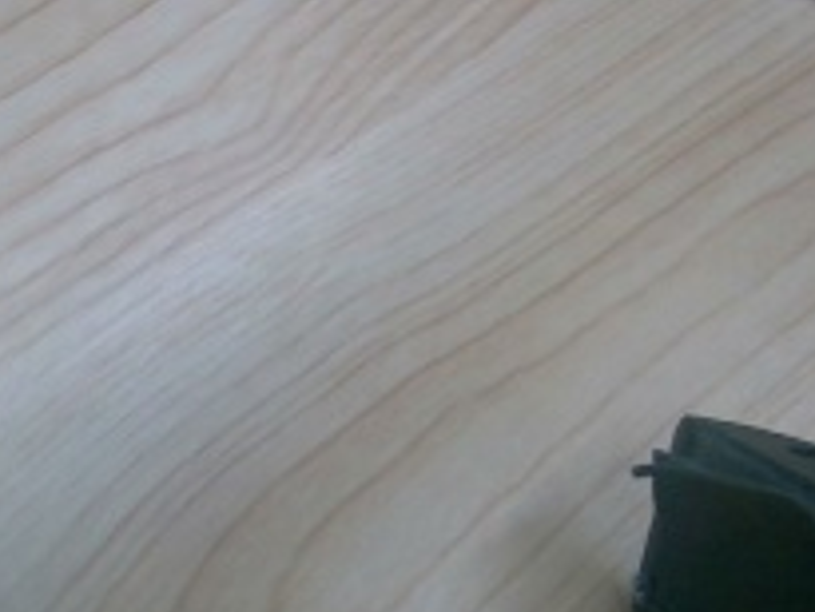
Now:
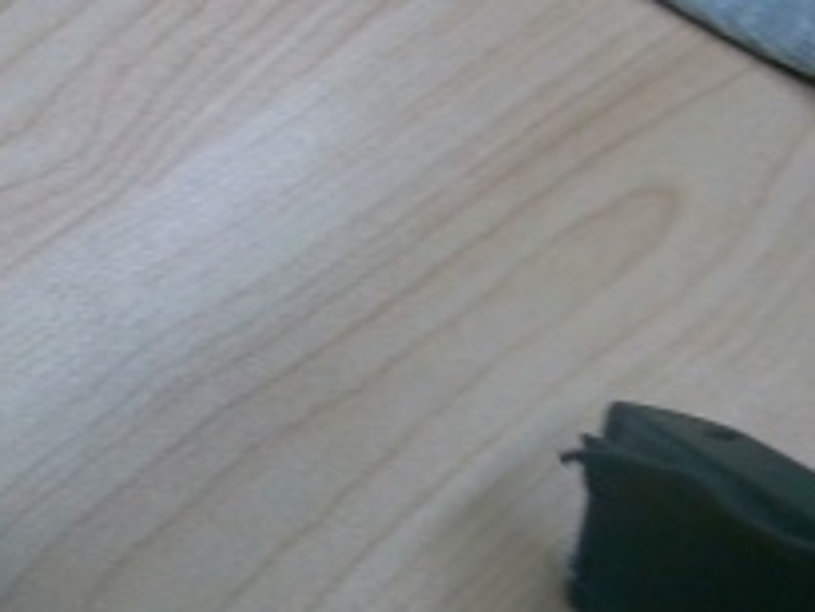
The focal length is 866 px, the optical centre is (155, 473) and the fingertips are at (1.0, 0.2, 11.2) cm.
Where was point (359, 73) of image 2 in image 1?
[529, 56]
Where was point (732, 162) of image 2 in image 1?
out of view
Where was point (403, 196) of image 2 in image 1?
[577, 174]
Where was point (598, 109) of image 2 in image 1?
[767, 93]
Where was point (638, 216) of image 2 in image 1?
out of view
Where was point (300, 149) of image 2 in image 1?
[472, 126]
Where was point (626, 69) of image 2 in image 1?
[792, 56]
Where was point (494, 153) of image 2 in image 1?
[669, 132]
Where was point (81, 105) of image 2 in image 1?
[257, 79]
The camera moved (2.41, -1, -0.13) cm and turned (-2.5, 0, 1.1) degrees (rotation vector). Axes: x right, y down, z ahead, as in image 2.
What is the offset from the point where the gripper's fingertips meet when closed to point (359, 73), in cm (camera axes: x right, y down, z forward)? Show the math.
In image 1: (529, 56)
Lens distortion: small
With the camera's turn undone = (529, 56) rotated by (2.5, 0, -1.1) degrees = (529, 1)
Parallax in x = 529 − 359 = 170 px
Pixels from centre = 529 − 155 = 374 px
Depth = (focal length × move right − pixels from centre × move ahead) / parallax = (866 × 2.41 − 374 × (-0.13)) / 170 = (2087.06 − (-48.62)) / 170 = 2135.68 / 170 = 12.6 cm
Right of the camera = (x − centre x) × depth / focal length = (359 − 155) × 12.6 / 866 = 3.0 cm
Down from the camera = (y − centre y) × depth / focal length = (73 − 473) × 12.6 / 866 = -5.8 cm
From the fingertips = (right, down, depth) − fingertips = (3.0, -5.8, 12.6) − (1.0, 0.2, 11.2) = (2.0, -6.0, 1.4) cm
Would the fingertips close on that exact spot? no
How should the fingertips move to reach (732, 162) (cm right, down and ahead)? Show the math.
In image 1: out of view, so can't triangulate
Depth by eye ≈ 12.0 cm
Right of the camera = (x − centre x) × depth / focal length = (732 − 155) × 12.0 / 866 = 8.0 cm
Down from the camera = (y − centre y) × depth / focal length = (162 − 473) × 12.0 / 866 = -4.3 cm
From the fingertips = (right, down, depth) − fingertips = (8.0, -4.3, 12.0) − (1.0, 0.2, 11.2) = (7.0, -4.5, 0.8) cm
Would the fingertips close on that exact spot? no
